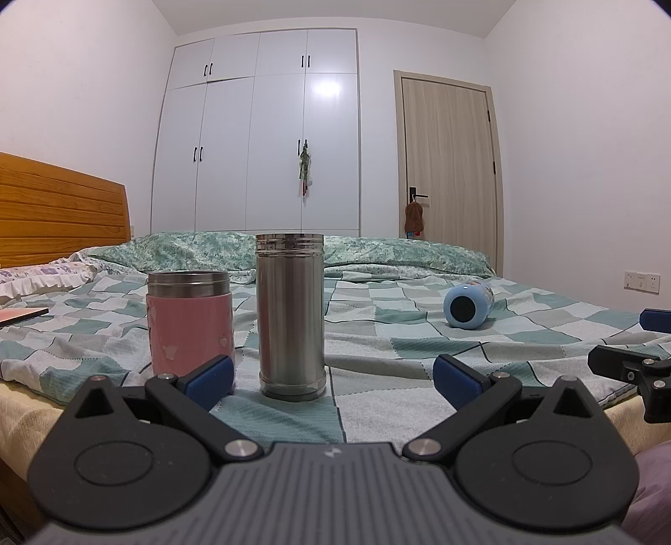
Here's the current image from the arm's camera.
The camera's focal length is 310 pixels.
Taking 10 cm as the threshold, is the tall steel flask at (291,315) beyond it from the camera? Yes
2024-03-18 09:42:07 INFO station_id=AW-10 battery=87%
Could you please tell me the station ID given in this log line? It is AW-10.
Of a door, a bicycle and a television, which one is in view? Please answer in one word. Door
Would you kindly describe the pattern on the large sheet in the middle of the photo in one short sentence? It has a patchwork of green, grey and white checks.
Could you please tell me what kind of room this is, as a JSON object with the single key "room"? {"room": "bedroom"}
